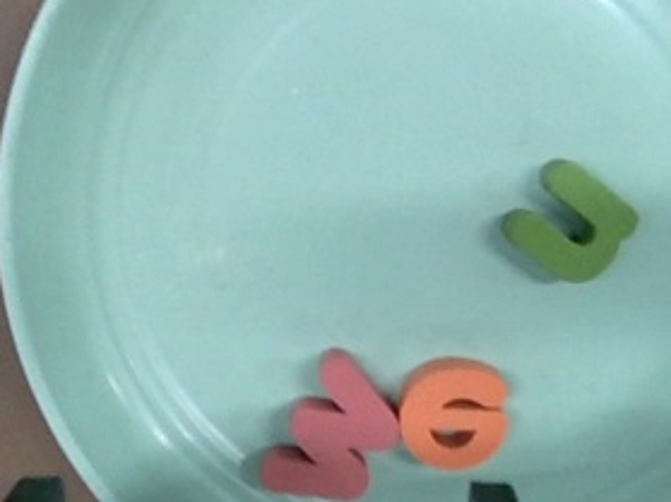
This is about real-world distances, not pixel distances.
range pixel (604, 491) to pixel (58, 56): 16 cm
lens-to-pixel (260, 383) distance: 22 cm
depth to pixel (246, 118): 21 cm
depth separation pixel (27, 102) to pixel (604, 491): 4 cm
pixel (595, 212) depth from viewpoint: 21 cm
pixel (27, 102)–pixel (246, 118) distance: 5 cm
